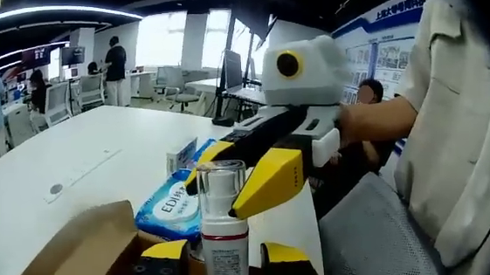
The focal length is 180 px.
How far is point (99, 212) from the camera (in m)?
0.209
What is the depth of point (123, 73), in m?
2.670
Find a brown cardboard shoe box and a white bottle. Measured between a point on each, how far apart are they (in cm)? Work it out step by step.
Brown cardboard shoe box: pixel (96, 249), depth ≈ 17.0 cm
White bottle: pixel (220, 179), depth ≈ 9.4 cm
Difference across the image ≈ 19.3 cm
Depth difference = 17.0 − 9.4 = 7.6 cm
Total distance = √(difference across the image² + depth difference²) = √(19.3² + 7.6²) = 20.7 cm
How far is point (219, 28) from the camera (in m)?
3.574
